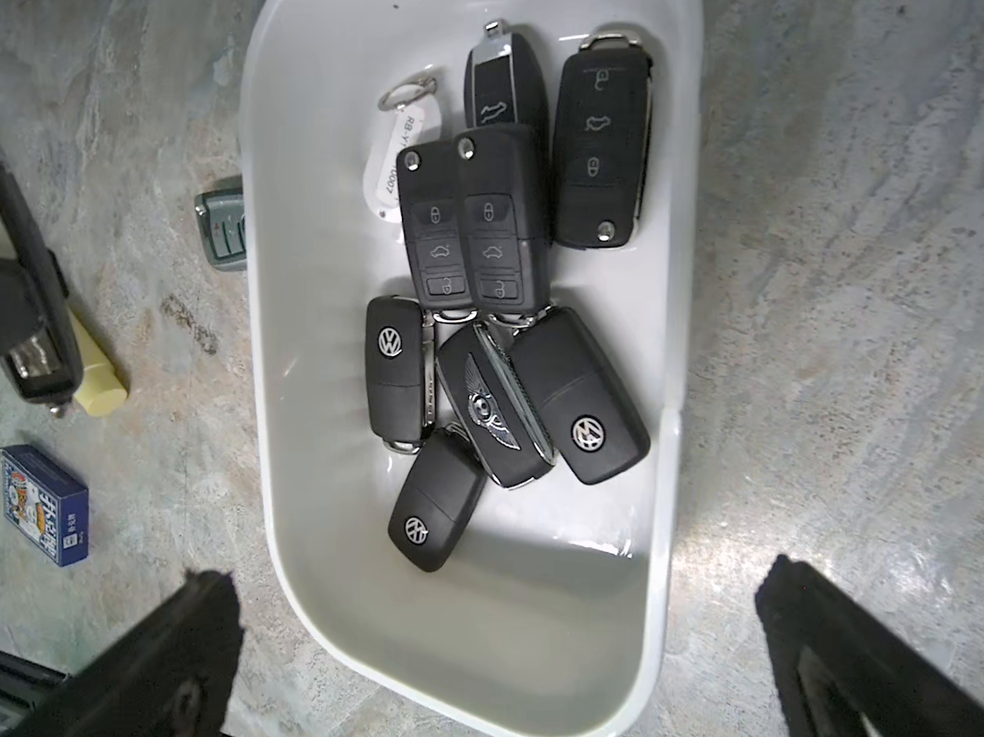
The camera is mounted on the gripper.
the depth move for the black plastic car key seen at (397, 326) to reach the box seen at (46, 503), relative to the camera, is farther
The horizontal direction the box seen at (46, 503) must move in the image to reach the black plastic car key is right.
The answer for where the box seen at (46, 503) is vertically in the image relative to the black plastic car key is down.
